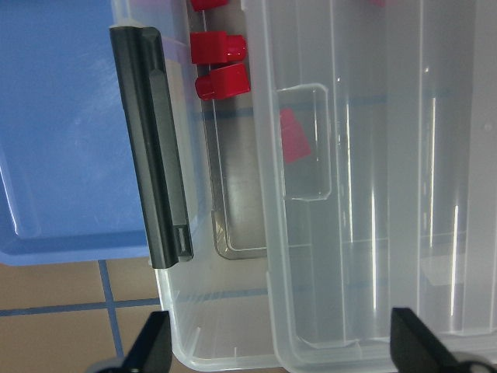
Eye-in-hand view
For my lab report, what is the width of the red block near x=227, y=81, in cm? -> 3.1
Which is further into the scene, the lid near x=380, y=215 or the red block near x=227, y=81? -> lid
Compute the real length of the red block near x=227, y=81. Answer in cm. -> 5.7
